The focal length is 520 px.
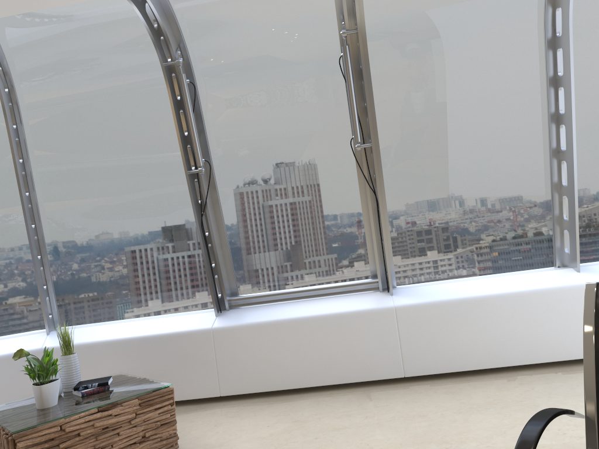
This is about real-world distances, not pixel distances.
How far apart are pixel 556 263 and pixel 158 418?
3512 millimetres

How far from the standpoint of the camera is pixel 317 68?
431 cm

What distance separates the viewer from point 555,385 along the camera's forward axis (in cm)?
367

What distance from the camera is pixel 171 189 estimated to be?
4658mm

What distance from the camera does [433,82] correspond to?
4.27m

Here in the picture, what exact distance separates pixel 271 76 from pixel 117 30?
1.28m

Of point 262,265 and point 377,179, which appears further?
point 262,265

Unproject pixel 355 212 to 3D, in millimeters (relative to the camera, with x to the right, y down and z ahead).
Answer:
(500, -106, 4593)

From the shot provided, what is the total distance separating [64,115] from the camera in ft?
15.0

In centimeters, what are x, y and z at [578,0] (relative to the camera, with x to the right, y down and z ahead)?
(217, -174, 403)

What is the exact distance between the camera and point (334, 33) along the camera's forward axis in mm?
4188

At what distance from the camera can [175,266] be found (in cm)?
484

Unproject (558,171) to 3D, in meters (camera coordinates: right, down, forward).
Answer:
(2.17, -0.45, 4.36)

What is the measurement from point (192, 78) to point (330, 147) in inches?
51.1

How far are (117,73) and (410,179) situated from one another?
8.71ft

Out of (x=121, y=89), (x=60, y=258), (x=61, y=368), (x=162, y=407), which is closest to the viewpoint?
(x=162, y=407)

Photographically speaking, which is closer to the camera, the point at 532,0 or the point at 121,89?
the point at 532,0

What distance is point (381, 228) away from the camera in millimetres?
4526

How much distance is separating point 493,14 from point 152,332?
151 inches

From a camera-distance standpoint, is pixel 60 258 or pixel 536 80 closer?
pixel 536 80

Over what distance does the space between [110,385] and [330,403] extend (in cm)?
161

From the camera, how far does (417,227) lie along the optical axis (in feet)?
15.1

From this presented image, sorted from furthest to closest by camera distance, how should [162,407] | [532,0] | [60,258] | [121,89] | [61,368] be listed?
[60,258] > [121,89] > [532,0] > [61,368] > [162,407]
